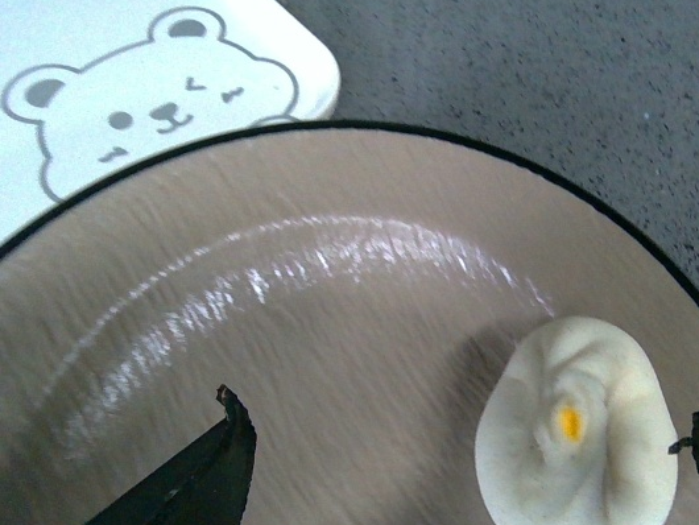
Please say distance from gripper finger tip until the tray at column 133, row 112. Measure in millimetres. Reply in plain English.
From the fingertips, the distance to the tray at column 133, row 112 comes to 215 mm.
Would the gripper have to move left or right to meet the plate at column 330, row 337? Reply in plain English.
The lateral correction needed for the plate at column 330, row 337 is to the left.
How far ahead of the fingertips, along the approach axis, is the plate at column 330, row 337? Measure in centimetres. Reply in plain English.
Depth-wise, along the approach, the plate at column 330, row 337 lies in front of the fingers by 5.8 cm.
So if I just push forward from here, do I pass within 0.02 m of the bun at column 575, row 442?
No.
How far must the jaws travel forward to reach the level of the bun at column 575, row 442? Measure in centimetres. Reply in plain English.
Depth-wise, along the approach, the bun at column 575, row 442 lies in front of the fingers by 1.4 cm.
